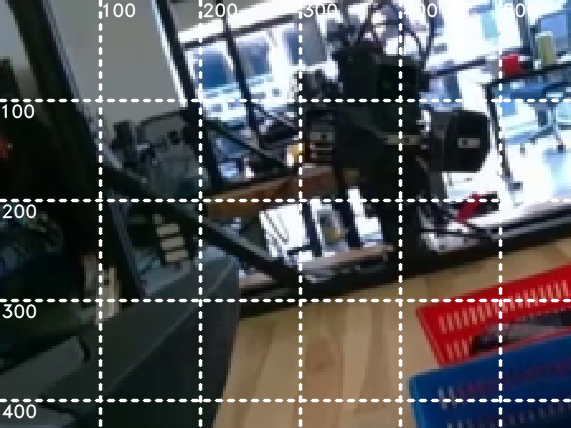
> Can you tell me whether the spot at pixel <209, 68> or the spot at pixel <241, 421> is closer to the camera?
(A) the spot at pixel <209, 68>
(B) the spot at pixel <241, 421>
(B)
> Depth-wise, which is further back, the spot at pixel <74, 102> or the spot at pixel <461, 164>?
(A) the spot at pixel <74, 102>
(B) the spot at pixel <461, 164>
(A)
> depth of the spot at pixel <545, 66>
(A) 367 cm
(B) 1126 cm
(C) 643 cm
(A)
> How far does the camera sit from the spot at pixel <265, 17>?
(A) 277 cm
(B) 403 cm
(B)
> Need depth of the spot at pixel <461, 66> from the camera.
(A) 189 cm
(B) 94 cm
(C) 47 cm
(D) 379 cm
(D)
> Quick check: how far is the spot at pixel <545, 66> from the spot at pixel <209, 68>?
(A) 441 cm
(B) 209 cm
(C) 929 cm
(B)
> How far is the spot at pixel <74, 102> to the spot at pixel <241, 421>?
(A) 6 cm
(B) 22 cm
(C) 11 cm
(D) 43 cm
(D)
